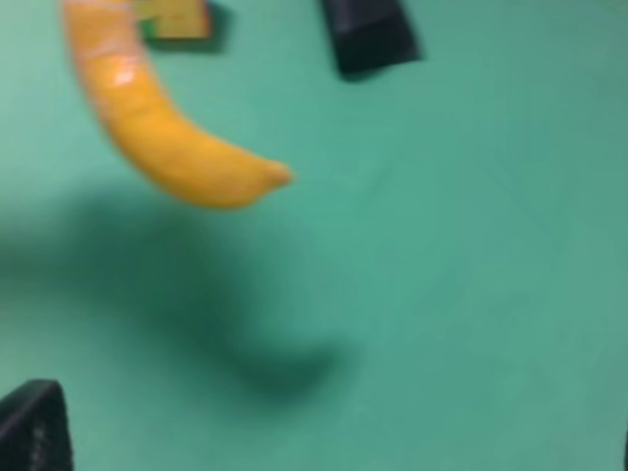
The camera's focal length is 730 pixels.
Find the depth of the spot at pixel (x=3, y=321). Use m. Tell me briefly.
The spot at pixel (x=3, y=321) sits 0.421 meters from the camera.

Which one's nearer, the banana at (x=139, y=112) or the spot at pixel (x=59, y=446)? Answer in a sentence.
Looking at the banana at (x=139, y=112) and the spot at pixel (x=59, y=446), what sits nearer the lens is the spot at pixel (x=59, y=446).

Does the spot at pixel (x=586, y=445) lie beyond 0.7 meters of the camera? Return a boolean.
False

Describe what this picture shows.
A blurry view of a green surface with a yellow-orange banana, part of a small colourful block and a black object near the top, and a dark shadow below them.

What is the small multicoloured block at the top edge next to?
It is next to the banana.

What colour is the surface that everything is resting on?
Green

